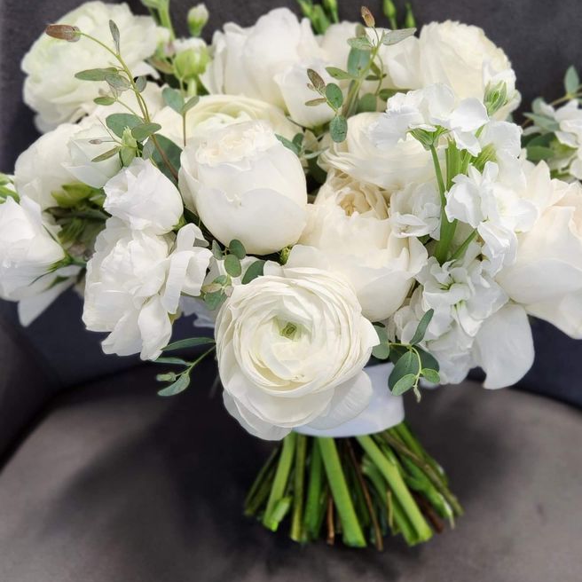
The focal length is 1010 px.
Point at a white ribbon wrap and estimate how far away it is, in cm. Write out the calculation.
Location: (373, 412)
Opposite edges: (300, 435), (390, 393)
Apparent size = sqrt((390 - 300)^2 + (435 - 393)^2) = 99 px
True size: about 4.3 cm
Depth = focal length * true size / apparent size = 1010 * 4.3 / 99 = 43.9 cm
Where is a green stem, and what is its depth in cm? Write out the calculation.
Location: (341, 492)
Opposite edges: (323, 436), (357, 546)
Apparent size = sqrt((357 - 323)^2 + (546 - 436)^2) = 115 px
True size: about 5.2 cm
Depth = focal length * true size / apparent size = 1010 * 5.2 / 115 = 45.7 cm
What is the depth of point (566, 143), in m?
0.403
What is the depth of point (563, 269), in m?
0.349
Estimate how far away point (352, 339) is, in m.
0.332
